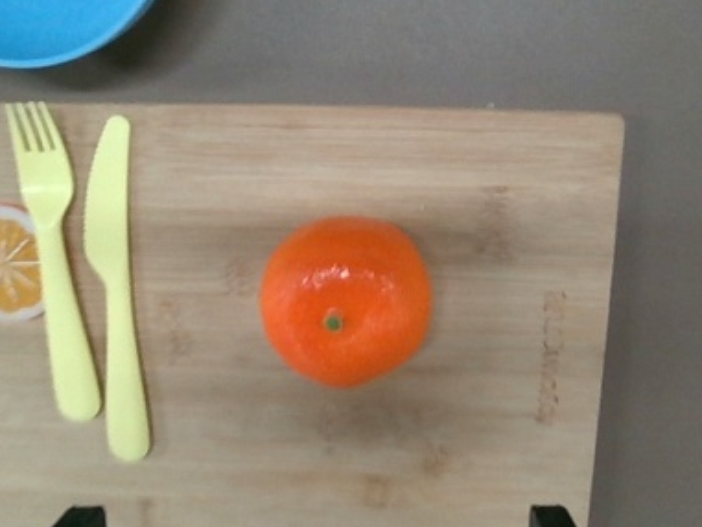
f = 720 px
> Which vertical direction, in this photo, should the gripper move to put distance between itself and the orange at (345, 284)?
down
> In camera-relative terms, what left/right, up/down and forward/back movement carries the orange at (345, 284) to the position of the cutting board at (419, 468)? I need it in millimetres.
right: 35 mm, down: 98 mm and forward: 78 mm
